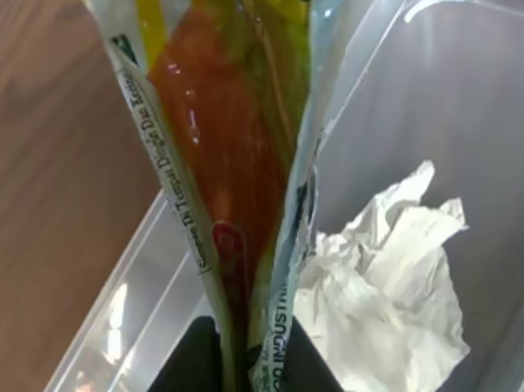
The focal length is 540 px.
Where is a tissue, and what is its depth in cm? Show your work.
Position in the image: (377, 309)
Opposite edges: (352, 222), (451, 369)
Apparent size = sqrt((451 - 352)^2 + (369 - 222)^2) = 177 px
True size: about 7.3 cm
Distance = focal length * true size / apparent size = 540 * 7.3 / 177 = 22.3 cm
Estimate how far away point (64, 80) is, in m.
0.368
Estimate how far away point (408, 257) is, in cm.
22.8
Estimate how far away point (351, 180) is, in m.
0.276
